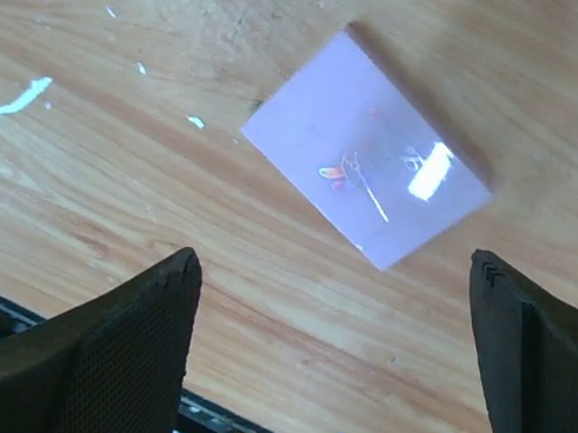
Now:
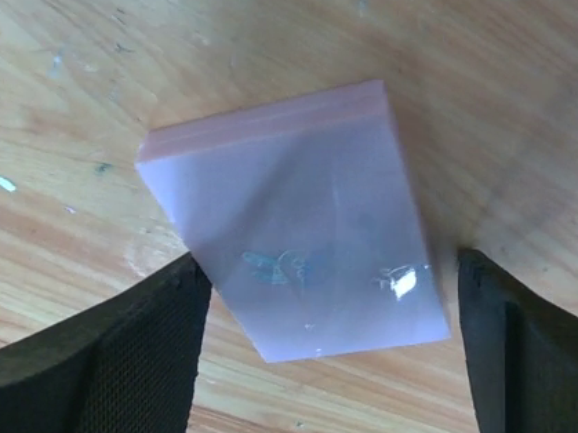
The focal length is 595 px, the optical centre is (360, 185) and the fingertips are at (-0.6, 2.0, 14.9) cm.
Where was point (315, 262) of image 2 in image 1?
[363, 159]
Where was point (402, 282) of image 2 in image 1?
[432, 160]
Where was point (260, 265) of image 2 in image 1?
[335, 177]
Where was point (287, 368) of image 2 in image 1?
[381, 291]
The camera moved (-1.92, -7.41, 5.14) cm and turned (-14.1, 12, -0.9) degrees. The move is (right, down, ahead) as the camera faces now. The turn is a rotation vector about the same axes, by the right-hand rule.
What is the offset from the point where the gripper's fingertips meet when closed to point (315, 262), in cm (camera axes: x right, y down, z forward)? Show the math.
In image 1: (363, 159)
Lens distortion: small
Corrected for the turn = (363, 159) rotated by (14.1, -12, 0.9) degrees = (235, 4)
Parallax in y = 4 - 262 = -258 px
Pixels from centre = 4 - 185 = -181 px
Depth = (focal length · move down - pixels from centre · move ahead) / parallax = (595 · (-7.41) - (-181) · 5.14) / (-258) = (-4408.95 - (-930.34)) / (-258) = -3478.61 / (-258) = 13.5 cm
Right of the camera = (x - centre x) · depth / focal length = (315 - 360) · 13.5 / 595 = -1.0 cm
Down from the camera = (y - centre y) · depth / focal length = (262 - 185) · 13.5 / 595 = 1.7 cm
From the fingertips = (right, down, depth) - fingertips = (-1.0, 1.7, 13.5) - (-0.6, 2.0, 14.9) = (-0.4, -0.3, -1.4) cm
If I closed now, would that point be between the fingertips? maybe
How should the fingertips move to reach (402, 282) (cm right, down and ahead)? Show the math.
In image 1: (432, 160)
Lens distortion: small
Corrected for the turn = (432, 160) rotated by (14.1, -12, 0.9) degrees = (308, 9)
Parallax in y = 9 - 282 = -273 px
Pixels from centre = 9 - 185 = -176 px
Depth = (focal length · move down - pixels from centre · move ahead) / parallax = (595 · (-7.41) - (-176) · 5.14) / (-273) = (-4408.95 - (-904.64)) / (-273) = -3504.31 / (-273) = 12.8 cm
Right of the camera = (x - centre x) · depth / focal length = (402 - 360) · 12.8 / 595 = 0.9 cm
Down from the camera = (y - centre y) · depth / focal length = (282 - 185) · 12.8 / 595 = 2.1 cm
From the fingertips = (right, down, depth) - fingertips = (0.9, 2.1, 12.8) - (-0.6, 2.0, 14.9) = (1.5, 0.1, -2.1) cm
If I closed now, would that point be between the fingertips? maybe
